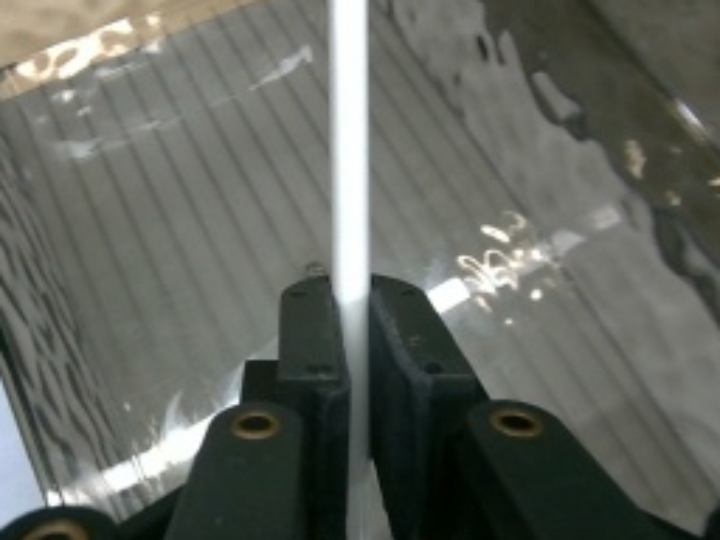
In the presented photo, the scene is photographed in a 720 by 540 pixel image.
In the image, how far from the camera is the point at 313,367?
79 mm

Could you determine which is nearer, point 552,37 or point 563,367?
point 552,37

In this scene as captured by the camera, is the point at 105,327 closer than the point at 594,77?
No

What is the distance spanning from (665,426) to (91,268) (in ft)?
0.601

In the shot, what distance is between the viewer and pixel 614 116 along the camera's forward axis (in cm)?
16.0

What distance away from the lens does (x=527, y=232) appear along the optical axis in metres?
0.209

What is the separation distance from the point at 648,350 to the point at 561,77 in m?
0.082

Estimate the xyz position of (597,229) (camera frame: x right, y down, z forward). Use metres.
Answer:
(0.068, -0.012, 0.184)

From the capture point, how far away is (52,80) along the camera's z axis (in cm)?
21.5

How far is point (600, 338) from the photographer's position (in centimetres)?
19.8

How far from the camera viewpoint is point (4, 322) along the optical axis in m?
0.112

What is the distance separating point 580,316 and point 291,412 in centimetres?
14.9

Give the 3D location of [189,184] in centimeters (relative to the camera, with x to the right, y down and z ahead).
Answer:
(-5.8, -2.9, 20.4)

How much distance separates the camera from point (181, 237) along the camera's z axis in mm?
196

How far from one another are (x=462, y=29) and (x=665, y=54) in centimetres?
5.9

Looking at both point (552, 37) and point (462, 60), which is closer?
point (552, 37)

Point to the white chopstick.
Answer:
(344, 116)

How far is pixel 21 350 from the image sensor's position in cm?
11.5
